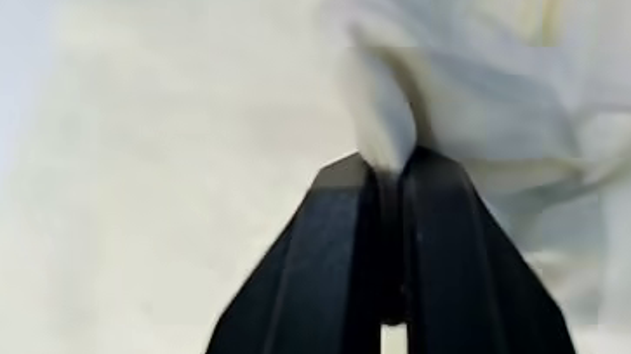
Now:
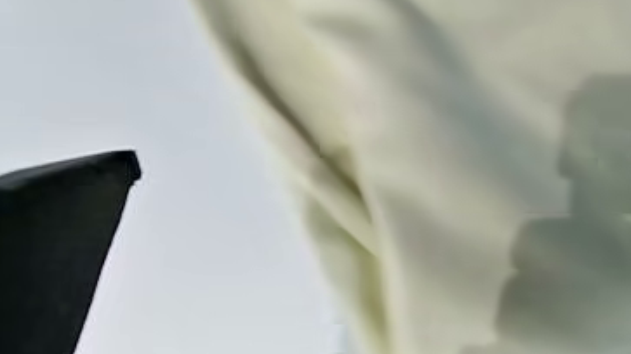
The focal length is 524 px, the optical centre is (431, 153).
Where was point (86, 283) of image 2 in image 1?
on the gripper
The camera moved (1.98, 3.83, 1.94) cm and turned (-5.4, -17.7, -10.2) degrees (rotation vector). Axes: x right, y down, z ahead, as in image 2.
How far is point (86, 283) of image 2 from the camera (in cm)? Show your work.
In image 1: it moves with the camera, so can't triangulate
Estimated depth ≈ 8.5 cm
